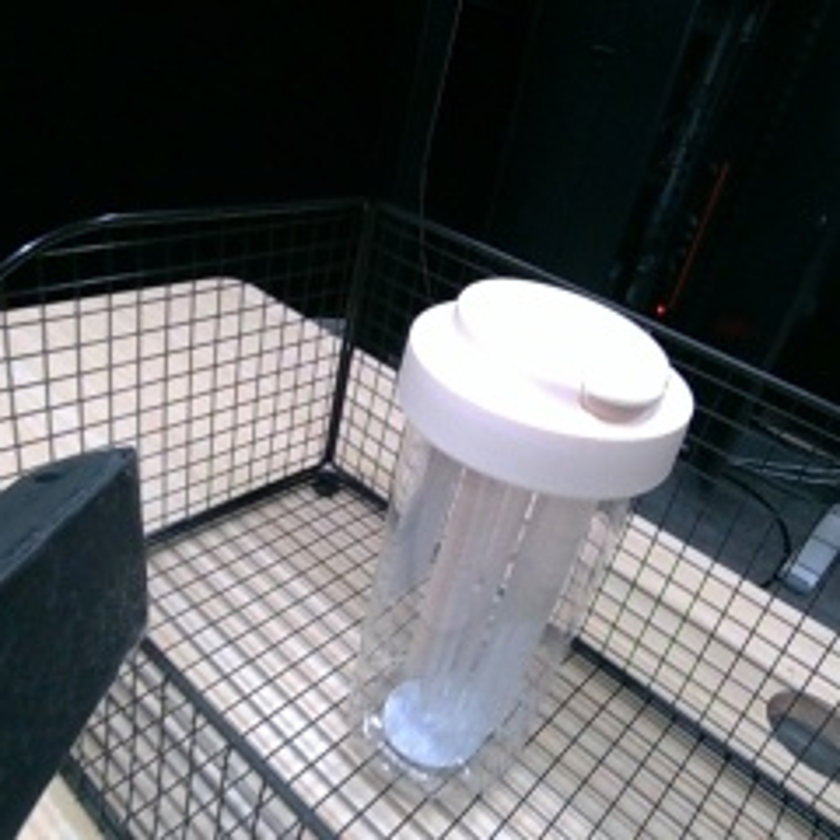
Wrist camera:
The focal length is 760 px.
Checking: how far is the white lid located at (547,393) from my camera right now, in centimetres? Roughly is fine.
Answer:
19 centimetres.
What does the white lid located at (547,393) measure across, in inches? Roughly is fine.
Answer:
3 inches.
